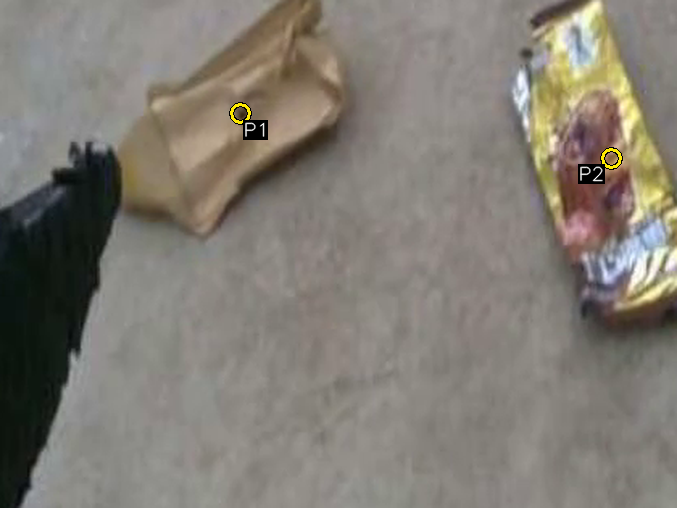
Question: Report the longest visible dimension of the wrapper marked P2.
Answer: approximately 7.9 inches

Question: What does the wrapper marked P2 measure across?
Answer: approximately 2.9 inches

